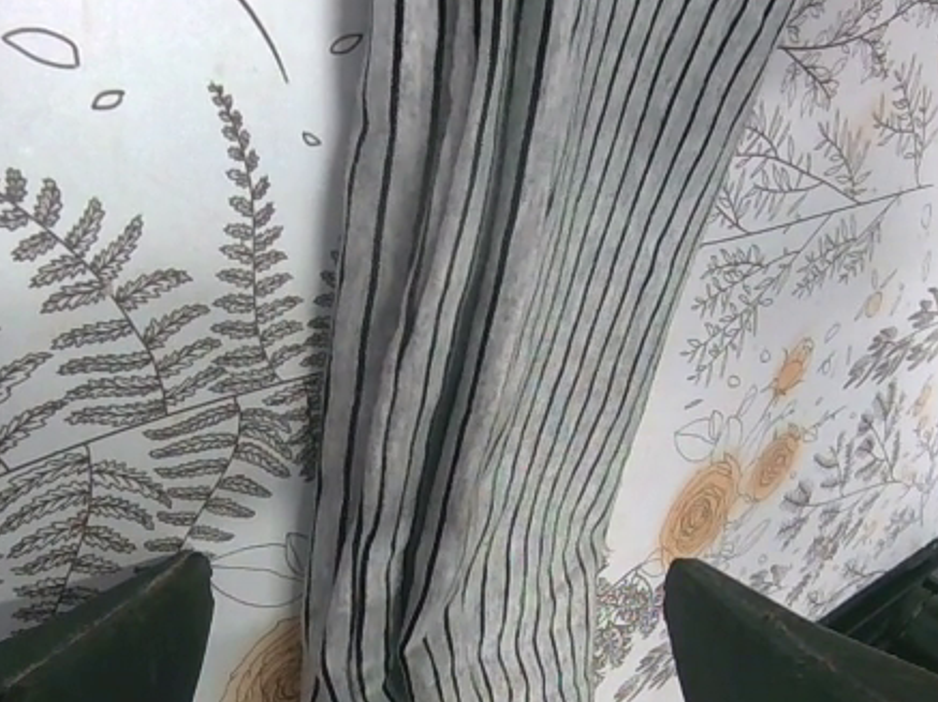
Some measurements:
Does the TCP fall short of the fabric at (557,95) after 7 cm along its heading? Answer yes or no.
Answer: no
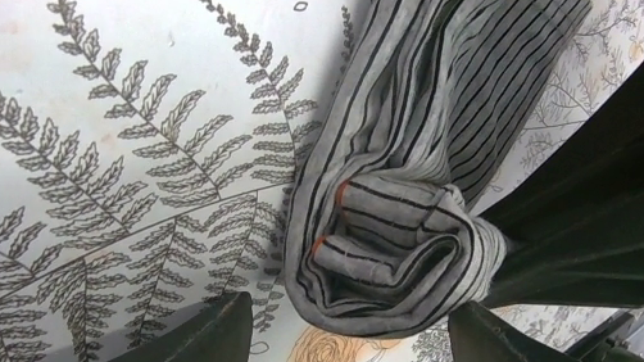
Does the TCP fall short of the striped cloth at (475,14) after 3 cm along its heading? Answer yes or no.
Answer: yes
